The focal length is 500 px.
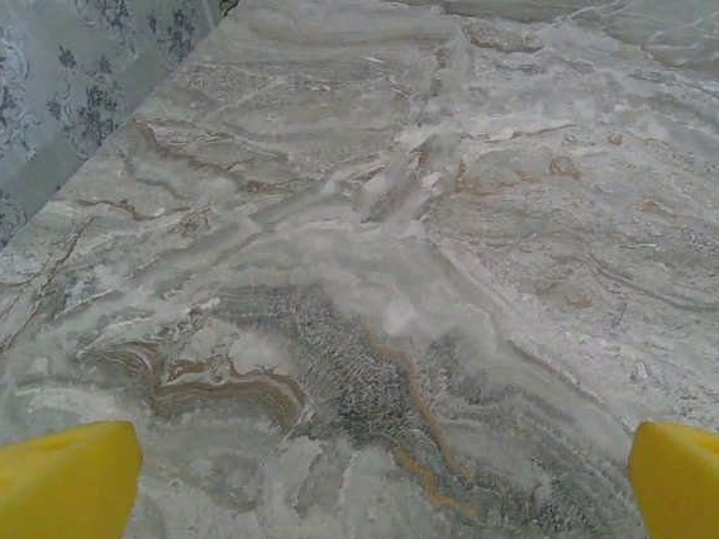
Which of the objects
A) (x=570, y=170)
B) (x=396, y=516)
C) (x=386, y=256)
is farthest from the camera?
(x=570, y=170)

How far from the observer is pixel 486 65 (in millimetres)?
284

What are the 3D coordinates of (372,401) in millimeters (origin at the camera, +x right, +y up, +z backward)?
(4, -43, -163)

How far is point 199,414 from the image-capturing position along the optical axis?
6.57 inches

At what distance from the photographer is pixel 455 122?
25.3 cm

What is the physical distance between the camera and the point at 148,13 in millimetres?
371

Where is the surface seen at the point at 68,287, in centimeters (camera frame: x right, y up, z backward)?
(-12.0, -0.8, -20.8)

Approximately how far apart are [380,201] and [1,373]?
0.161m

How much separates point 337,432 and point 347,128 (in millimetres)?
161

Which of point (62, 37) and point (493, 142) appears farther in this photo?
point (62, 37)

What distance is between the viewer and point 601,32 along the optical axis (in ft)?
0.971

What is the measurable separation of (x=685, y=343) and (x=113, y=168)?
265mm

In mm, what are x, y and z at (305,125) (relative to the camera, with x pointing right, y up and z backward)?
(-28, 76, -264)

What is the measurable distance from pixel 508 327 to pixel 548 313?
16 mm

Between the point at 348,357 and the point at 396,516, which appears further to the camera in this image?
the point at 348,357

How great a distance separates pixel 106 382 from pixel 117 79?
26.3 cm

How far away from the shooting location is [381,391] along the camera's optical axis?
0.165 m

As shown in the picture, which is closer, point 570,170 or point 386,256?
point 386,256

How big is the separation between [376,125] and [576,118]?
0.333ft

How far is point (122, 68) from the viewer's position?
14.05 inches

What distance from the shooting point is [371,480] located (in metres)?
0.148

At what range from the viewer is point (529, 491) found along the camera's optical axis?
141 millimetres

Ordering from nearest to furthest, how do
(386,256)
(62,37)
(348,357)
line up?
1. (348,357)
2. (386,256)
3. (62,37)
